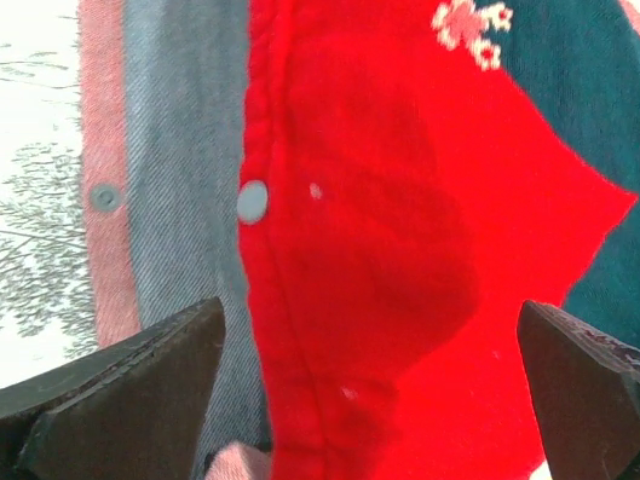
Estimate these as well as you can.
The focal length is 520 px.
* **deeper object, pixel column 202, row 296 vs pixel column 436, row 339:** Pixel column 202, row 296.
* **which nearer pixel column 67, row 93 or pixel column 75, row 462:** Pixel column 75, row 462.
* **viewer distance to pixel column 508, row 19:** 7.7 inches.
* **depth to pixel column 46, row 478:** 3.0 inches.
